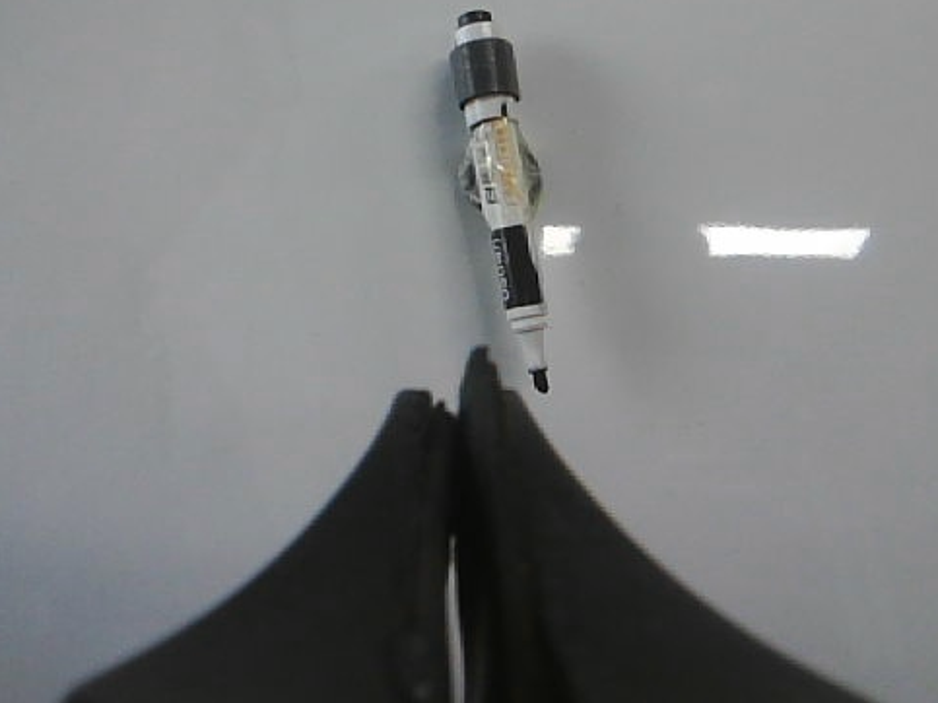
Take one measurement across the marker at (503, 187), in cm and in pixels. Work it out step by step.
True span ≈ 13.5 cm
Edges: (478, 10), (531, 375)
Span in the image = √((531 - 478)² + (375 - 10)²) = 369 px
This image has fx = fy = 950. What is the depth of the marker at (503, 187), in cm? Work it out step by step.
Depth = focal length × true span / span in the image = 950 × 13.5 / 369 = 34.8 cm
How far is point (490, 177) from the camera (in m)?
0.34
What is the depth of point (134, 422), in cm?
36.1
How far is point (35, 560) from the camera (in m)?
0.37
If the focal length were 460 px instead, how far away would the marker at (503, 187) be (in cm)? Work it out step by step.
Depth = focal length × true span / span in the image = 460 × 13.5 / 369 = 16.8 cm
